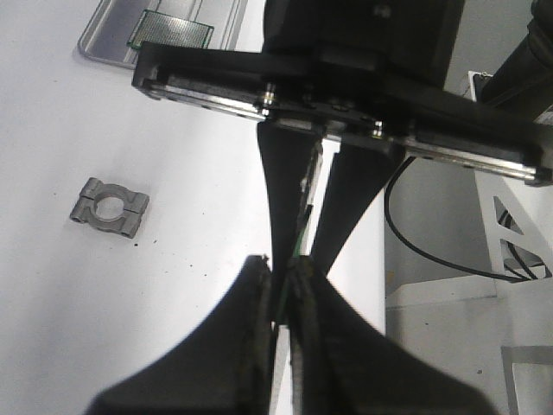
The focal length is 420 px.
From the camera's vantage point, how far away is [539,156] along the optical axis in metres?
0.151

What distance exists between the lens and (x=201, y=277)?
0.347 metres

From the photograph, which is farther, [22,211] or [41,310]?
[22,211]

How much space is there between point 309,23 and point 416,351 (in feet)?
2.345

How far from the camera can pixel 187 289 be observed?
1.116 feet

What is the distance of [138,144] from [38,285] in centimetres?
14.6

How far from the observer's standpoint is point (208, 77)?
0.520 feet

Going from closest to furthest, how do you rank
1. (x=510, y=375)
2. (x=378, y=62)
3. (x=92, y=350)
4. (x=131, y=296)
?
(x=378, y=62) → (x=92, y=350) → (x=131, y=296) → (x=510, y=375)

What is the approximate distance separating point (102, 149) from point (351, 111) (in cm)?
30.3

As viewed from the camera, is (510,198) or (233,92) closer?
(233,92)

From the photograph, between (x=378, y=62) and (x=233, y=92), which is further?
(x=233, y=92)

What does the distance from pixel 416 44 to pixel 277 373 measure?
110 millimetres

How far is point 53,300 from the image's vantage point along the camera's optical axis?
320 millimetres

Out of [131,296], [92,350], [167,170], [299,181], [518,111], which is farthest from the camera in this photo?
[518,111]

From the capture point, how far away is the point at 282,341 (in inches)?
5.06

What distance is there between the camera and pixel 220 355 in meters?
0.066

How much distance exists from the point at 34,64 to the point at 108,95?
0.081 m

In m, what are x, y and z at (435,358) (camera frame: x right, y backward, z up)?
(0.251, -0.677, -0.269)

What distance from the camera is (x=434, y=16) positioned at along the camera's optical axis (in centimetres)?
13.6

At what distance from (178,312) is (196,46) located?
0.289 m

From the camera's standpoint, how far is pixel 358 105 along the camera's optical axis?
0.496ft

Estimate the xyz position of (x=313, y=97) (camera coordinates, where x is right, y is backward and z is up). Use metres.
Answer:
(0.013, -0.153, 0.033)

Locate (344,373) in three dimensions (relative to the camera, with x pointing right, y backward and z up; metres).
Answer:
(0.009, -0.060, -0.026)
